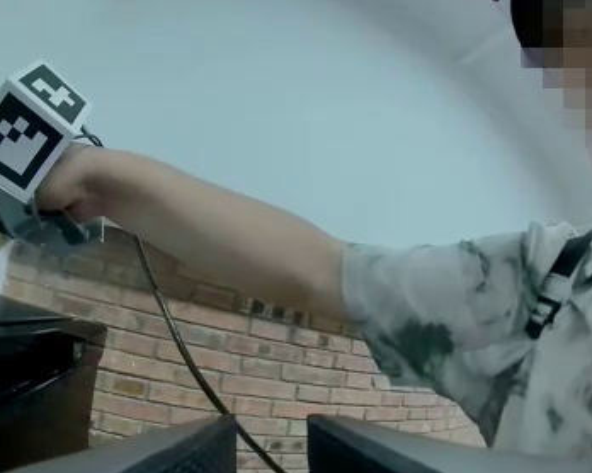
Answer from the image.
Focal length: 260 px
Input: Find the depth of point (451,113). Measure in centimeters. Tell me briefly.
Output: About 121.6 cm from the camera.
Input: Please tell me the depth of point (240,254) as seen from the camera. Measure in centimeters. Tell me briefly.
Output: The depth is 21.9 cm.
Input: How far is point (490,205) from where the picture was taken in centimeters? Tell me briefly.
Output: About 118.0 cm.
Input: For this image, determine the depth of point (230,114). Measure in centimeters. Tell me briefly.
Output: 65.4 cm.
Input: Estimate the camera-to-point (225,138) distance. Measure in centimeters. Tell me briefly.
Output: It's about 63.0 cm away.
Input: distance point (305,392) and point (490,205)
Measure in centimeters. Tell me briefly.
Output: Looks like 126.2 cm.
